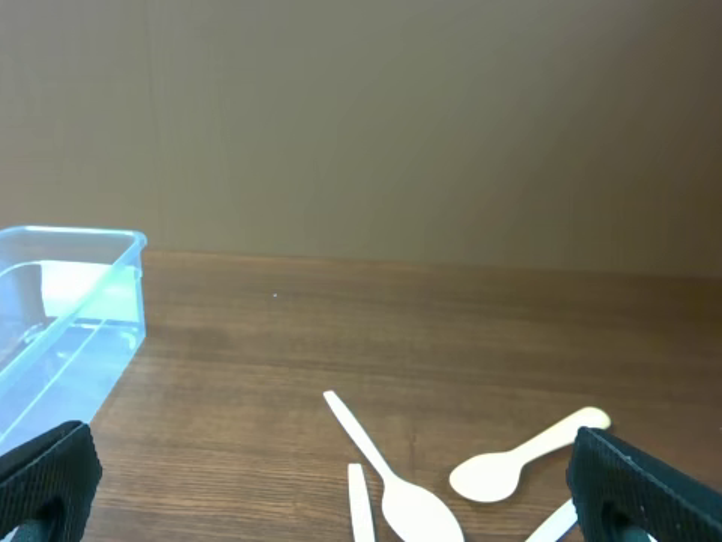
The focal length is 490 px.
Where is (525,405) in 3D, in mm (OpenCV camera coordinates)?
(133, 109, 405)

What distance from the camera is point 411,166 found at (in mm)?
590

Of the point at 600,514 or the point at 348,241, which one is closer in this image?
the point at 600,514

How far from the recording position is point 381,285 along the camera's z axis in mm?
580

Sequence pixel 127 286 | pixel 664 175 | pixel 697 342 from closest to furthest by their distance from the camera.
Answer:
pixel 127 286, pixel 697 342, pixel 664 175

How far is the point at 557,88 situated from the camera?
556mm

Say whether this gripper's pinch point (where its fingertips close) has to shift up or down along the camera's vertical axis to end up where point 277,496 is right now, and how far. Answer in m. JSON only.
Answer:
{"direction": "down", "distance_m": 0.107}

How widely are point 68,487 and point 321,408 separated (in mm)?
308

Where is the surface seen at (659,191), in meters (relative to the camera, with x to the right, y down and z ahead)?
(0.363, -0.097, 0.613)

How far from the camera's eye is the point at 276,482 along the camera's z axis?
12.36 inches

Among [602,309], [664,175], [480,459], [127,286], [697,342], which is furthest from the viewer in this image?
[664,175]

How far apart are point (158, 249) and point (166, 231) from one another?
0.028 meters

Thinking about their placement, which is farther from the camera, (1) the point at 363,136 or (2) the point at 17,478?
(1) the point at 363,136

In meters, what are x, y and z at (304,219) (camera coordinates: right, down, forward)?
(-0.072, -0.066, 0.616)

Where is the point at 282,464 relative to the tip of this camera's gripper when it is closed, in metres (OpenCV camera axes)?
(-0.048, 0.097, 0.234)

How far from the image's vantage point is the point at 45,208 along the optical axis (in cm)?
60.1

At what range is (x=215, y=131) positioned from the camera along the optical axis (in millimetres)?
565

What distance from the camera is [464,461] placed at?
0.345m

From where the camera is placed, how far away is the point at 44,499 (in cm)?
7.6

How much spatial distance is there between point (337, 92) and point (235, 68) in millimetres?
117

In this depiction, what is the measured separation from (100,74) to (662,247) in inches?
28.30

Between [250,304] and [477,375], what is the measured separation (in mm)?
241

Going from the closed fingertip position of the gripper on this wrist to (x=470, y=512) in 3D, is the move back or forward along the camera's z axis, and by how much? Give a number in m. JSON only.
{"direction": "forward", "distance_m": 0.212}

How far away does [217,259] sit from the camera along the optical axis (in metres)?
0.612

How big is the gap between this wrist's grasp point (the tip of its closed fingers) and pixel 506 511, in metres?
0.263

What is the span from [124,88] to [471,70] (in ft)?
1.290

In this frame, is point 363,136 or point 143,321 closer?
point 143,321
